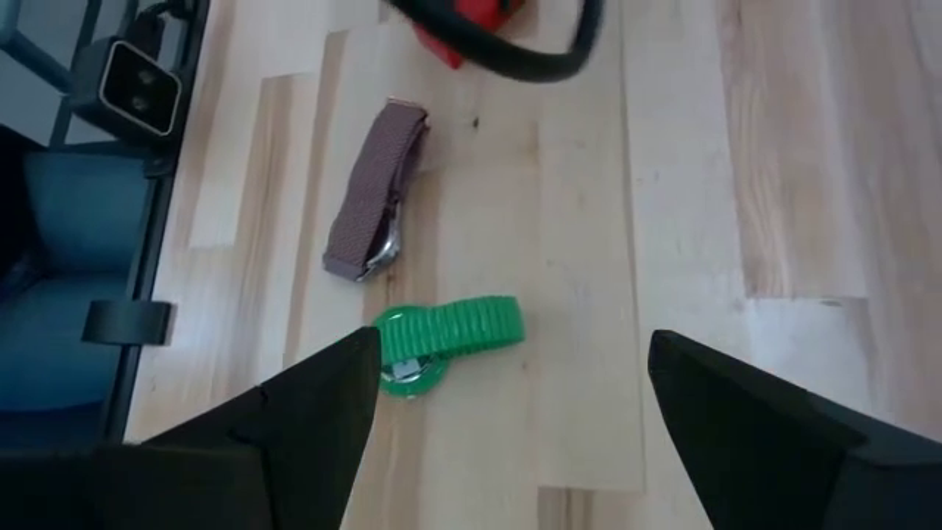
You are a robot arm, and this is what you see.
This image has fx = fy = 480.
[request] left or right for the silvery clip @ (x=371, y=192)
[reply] left
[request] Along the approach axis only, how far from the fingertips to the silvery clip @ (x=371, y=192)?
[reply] 0.138 meters
